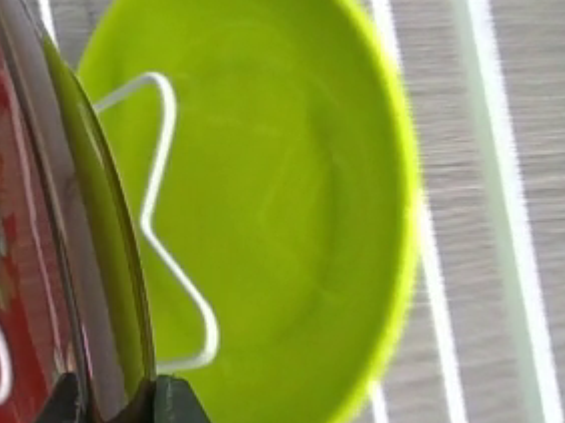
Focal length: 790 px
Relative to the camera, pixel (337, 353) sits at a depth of 20 centimetres.
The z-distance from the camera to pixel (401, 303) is 18 centimetres.
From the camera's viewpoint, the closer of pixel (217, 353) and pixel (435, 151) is pixel (217, 353).
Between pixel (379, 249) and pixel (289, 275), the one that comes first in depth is pixel (379, 249).
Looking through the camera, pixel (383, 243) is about 19 centimetres away.
